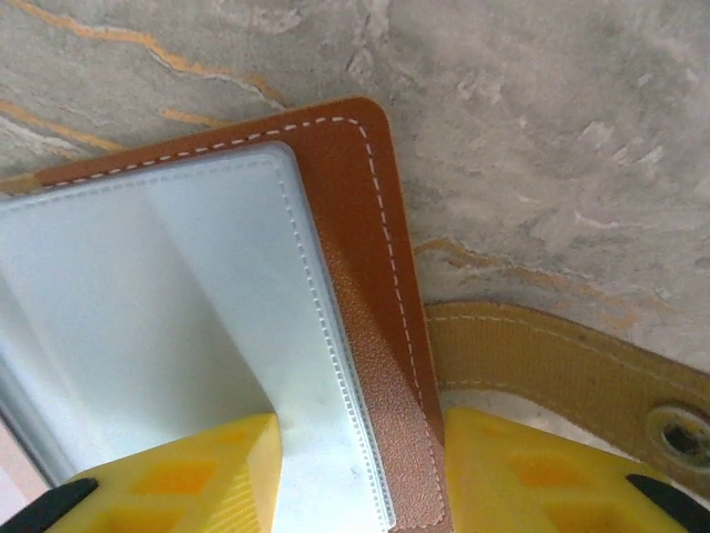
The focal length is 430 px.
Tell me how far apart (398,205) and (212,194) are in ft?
0.104

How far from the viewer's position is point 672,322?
0.091m

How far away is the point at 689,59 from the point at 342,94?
0.189 feet

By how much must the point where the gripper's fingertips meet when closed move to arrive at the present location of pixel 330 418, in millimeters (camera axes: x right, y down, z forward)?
(-7, -3, -1)

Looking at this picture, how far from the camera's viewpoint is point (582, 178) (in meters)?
0.078

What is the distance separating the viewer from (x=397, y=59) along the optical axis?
6.9 centimetres

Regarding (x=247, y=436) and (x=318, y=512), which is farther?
(x=318, y=512)

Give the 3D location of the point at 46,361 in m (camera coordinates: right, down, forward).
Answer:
(-0.063, 0.019, 0.087)

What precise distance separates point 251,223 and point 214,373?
33mm

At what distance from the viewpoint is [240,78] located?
0.070 m

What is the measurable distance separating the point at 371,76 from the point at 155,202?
0.137 feet

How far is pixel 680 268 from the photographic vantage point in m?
0.086

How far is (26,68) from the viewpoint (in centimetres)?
6.8

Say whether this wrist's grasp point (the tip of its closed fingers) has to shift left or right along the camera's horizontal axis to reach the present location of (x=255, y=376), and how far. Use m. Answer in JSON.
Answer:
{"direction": "left", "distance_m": 0.021}

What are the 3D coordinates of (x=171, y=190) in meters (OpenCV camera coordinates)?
(-0.031, -0.013, 0.073)

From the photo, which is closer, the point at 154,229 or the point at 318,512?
the point at 154,229

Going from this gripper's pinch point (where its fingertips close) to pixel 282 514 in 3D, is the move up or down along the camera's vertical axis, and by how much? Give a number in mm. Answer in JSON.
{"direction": "down", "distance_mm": 24}

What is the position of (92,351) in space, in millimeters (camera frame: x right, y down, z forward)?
(-53, 17, 86)

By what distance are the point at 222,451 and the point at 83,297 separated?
39 mm

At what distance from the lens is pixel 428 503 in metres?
0.104

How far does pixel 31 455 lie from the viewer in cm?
9.6

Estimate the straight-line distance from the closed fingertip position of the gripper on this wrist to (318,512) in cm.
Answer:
2.7

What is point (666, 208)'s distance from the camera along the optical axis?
8.1cm

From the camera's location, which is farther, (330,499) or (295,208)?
(330,499)
